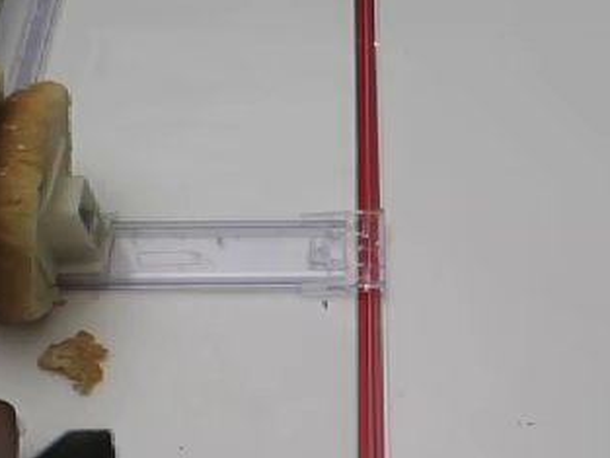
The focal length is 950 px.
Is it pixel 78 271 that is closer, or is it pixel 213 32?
pixel 78 271

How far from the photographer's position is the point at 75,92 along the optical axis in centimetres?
44.9

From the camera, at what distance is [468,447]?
0.338 m

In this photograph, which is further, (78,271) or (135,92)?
(135,92)

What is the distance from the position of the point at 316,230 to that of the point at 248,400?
78 millimetres

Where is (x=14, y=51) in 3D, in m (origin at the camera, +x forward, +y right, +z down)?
(0.460, -0.135, -0.083)

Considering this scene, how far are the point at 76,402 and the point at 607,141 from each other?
0.812ft

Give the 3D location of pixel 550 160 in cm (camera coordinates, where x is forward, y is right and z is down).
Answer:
(41.0, 10.7, -3.0)

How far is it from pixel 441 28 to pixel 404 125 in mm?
64

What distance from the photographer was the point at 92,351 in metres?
0.365

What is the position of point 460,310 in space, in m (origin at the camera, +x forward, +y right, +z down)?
(0.368, 0.061, 0.032)

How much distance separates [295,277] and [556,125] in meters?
0.140

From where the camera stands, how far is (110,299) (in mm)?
380

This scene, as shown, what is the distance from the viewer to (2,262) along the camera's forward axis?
0.330 metres

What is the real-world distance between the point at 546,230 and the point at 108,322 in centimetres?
18.0

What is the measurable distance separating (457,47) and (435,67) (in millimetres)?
17

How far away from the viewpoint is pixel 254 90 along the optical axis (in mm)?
441

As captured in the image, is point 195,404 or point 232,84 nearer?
point 195,404

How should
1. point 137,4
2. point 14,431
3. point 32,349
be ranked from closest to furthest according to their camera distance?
point 14,431 < point 32,349 < point 137,4

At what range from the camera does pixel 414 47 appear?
454 millimetres

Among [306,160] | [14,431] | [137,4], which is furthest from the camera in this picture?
[137,4]

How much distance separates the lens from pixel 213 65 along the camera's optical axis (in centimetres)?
45.3

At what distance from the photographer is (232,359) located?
1.193 ft
